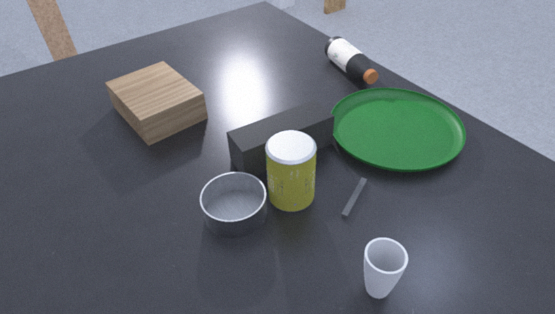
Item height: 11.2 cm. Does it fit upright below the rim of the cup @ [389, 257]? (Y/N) N
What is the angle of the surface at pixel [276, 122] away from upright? ~90 degrees
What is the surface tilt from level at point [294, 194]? ~90 degrees
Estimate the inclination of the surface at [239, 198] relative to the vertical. ~90 degrees
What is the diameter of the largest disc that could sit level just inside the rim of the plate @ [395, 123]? ~24.6 cm
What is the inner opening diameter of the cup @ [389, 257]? ~4.5 cm
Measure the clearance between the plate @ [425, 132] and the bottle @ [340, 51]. ~2.5 cm
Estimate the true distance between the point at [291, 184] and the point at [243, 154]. ~10.7 cm
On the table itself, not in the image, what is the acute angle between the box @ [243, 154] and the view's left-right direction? ~30 degrees
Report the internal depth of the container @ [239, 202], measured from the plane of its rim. ~3.8 cm
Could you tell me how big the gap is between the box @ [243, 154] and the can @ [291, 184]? ~3.4 cm
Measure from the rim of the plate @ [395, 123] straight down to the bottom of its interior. ~1.5 cm
